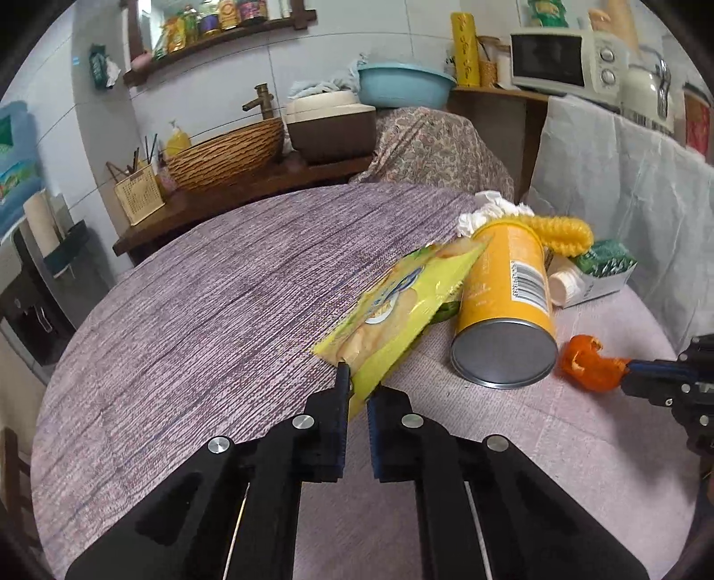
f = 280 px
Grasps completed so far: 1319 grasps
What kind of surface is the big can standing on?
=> A round, cloth-covered table
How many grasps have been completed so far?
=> 1319 grasps
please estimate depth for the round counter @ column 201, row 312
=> 25.0 cm
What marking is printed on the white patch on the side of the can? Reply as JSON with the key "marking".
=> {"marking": "barcode"}
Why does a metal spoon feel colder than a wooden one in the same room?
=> Metal conducts heat away from your hand faster than wood does.
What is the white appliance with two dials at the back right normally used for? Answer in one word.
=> Heating
